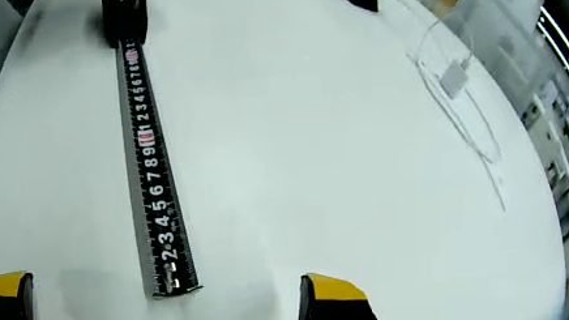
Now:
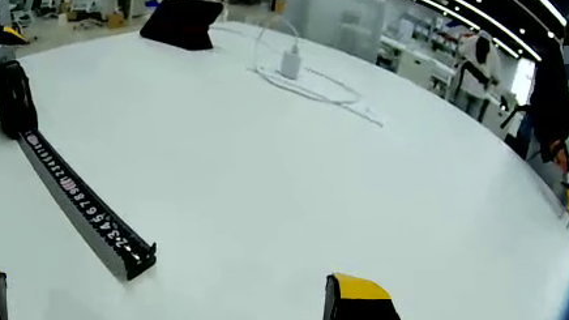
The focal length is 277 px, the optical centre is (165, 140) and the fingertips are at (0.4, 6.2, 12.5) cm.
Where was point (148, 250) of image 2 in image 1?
[192, 281]
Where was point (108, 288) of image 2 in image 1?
[132, 297]
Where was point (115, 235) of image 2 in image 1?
[167, 240]
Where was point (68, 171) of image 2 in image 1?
[153, 118]
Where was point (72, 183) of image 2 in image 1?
[151, 138]
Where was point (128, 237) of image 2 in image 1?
[180, 251]
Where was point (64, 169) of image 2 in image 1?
[150, 112]
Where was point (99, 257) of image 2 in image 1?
[139, 257]
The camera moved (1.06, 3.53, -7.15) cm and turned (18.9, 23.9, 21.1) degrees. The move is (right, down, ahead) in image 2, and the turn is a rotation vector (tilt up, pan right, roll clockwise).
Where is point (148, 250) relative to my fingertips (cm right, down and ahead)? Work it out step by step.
Match in image 1: (192, 281)
Lens distortion: large, but it has little effect on this depth
With the camera's turn undone = (192, 281) rotated by (-18.9, -23.9, -21.1) degrees = (151, 422)
Shift in y = 422 - 250 = 172 px
Pixels from centre = 422 - 140 = 282 px
Depth = (focal length · move down - pixels from centre · move ahead) / shift = (277 · 3.53 - 282 · (-7.15)) / 172 = (977.81 - (-2016.3)) / 172 = 2994.11 / 172 = 17.4 cm
Right of the camera ≈ -1.2 cm
Down from the camera ≈ 7.3 cm
From the fingertips = (right, down, depth) - fingertips = (-1.2, 7.3, 17.4) - (0.4, 6.2, 12.5) = (-1.6, 1.1, 4.9) cm
If I closed now, would that point be between the fingertips? no
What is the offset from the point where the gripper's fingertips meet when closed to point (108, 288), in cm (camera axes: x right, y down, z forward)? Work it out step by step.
Match in image 1: (132, 297)
Lens distortion: large, but it has little effect on this depth
With the camera's turn undone = (132, 297) rotated by (-18.9, -23.9, -21.1) degrees = (84, 514)
Shift in y = 514 - 288 = 226 px
Pixels from centre = 514 - 140 = 374 px
Depth = (focal length · move down - pixels from centre · move ahead) / shift = (277 · 3.53 - 374 · (-7.15)) / 226 = (977.81 - (-2674.1)) / 226 = 3651.91 / 226 = 16.2 cm
Right of the camera ≈ -3.7 cm
Down from the camera ≈ 9.8 cm
From the fingertips = (right, down, depth) - fingertips = (-3.7, 9.8, 16.2) - (0.4, 6.2, 12.5) = (-4.1, 3.6, 3.7) cm
If I closed now, would that point be between the fingertips? no
